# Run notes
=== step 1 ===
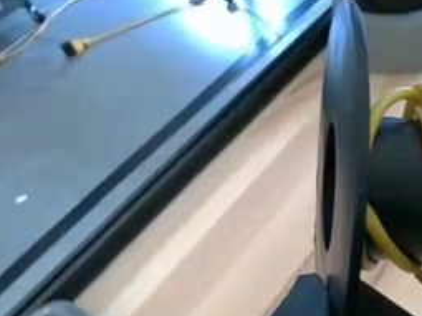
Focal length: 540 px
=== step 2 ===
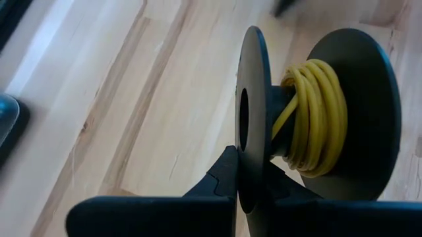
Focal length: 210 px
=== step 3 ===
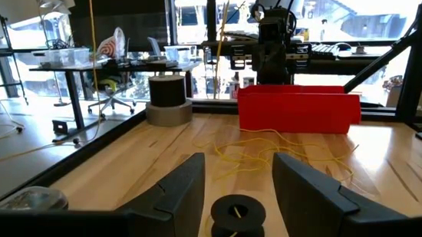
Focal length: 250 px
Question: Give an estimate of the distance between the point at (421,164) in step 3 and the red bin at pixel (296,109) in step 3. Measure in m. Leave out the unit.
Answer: 0.27

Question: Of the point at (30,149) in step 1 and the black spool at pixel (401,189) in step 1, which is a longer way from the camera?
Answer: point at (30,149) in step 1

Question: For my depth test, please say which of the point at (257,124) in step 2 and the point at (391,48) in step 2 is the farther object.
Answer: point at (391,48) in step 2

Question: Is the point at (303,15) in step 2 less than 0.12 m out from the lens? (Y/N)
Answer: N.

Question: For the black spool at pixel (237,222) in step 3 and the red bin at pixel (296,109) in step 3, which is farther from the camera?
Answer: red bin

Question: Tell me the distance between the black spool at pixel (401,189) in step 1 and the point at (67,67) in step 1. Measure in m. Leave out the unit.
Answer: 2.80

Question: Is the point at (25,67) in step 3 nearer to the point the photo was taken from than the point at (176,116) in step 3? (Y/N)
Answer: N.

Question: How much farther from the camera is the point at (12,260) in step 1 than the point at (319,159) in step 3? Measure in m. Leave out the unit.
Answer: 1.24

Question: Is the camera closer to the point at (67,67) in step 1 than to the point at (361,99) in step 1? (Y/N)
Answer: N.

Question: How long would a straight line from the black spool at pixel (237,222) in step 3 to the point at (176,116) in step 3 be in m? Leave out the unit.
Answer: 0.45

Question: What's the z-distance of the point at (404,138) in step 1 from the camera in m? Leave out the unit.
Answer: 0.10

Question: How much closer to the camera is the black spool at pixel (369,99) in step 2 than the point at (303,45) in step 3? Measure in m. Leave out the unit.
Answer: 0.49

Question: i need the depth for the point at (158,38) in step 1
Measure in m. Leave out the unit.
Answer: 2.75

